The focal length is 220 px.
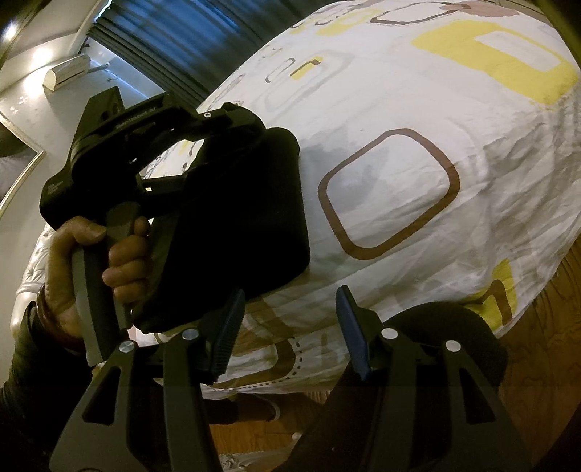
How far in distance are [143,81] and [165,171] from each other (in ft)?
8.632

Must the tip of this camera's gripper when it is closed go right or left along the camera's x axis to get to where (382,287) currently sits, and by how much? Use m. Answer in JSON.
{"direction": "right", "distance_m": 0.073}

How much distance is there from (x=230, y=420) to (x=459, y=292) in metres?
0.674

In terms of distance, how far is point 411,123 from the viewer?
0.167 metres

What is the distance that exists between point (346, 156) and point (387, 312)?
0.486 ft

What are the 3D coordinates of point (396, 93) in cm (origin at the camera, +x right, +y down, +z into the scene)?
(12.1, -16.0, 19.5)

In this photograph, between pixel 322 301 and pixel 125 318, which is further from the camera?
pixel 322 301

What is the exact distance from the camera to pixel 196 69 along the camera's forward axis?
217.1cm

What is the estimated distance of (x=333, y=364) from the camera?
21.4 centimetres

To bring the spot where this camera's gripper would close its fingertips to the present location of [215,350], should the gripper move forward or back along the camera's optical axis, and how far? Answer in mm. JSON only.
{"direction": "back", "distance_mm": 59}

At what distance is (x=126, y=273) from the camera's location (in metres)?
0.121

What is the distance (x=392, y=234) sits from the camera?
0.154 m

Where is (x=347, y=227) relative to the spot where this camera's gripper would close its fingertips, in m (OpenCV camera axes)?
(0.044, -0.043, 0.042)

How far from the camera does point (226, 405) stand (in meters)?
0.485

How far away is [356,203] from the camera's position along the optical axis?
0.570ft

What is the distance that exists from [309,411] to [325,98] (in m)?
0.789

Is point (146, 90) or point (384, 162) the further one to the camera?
point (146, 90)

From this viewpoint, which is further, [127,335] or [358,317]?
[127,335]

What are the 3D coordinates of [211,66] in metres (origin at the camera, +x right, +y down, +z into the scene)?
(-1.036, -2.210, 2.183)

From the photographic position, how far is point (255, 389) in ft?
0.907

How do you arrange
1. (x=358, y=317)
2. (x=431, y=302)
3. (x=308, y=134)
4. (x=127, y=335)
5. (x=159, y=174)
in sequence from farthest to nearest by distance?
(x=159, y=174) → (x=308, y=134) → (x=431, y=302) → (x=127, y=335) → (x=358, y=317)

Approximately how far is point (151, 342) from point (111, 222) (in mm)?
305

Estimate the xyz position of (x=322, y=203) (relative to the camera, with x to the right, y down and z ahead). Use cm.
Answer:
(2.8, -2.8, 19.6)

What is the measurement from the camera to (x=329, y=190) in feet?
0.650

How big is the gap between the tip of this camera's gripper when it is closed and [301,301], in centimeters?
6.8

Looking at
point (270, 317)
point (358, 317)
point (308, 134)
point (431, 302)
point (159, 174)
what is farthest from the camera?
point (159, 174)

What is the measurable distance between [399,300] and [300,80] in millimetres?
426
